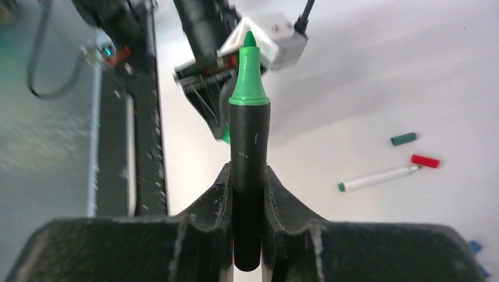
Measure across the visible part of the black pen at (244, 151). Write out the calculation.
True size ≈ 1.4 cm
Opposite edges: (230, 151), (266, 151)
Size in pixels = 266 - 230 = 36 px
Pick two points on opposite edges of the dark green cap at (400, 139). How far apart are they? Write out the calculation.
True size ≈ 3.6 cm
Opposite edges: (391, 142), (417, 135)
Size in pixels = sqrt((417 - 391)^2 + (142 - 135)^2) = 27 px
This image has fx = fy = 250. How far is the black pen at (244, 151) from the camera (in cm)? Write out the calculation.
Depth = focal length * true size / size in pixels = 250 * 1.4 / 36 = 9.7 cm
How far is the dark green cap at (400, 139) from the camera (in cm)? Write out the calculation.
Depth = focal length * true size / size in pixels = 250 * 3.6 / 27 = 33.3 cm
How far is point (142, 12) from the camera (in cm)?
54.9
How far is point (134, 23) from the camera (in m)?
0.49
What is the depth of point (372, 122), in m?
0.37
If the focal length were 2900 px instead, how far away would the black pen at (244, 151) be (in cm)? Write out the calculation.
Depth = focal length * true size / size in pixels = 2900 * 1.4 / 36 = 112.8 cm
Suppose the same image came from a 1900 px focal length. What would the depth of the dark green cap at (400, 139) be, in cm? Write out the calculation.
Depth = focal length * true size / size in pixels = 1900 * 3.6 / 27 = 253.3 cm
